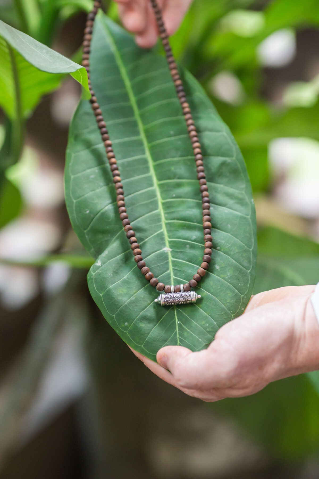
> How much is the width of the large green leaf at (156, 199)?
About 15.2 cm
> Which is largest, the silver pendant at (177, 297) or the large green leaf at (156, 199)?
The large green leaf
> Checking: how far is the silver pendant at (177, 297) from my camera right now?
About 41.5 cm
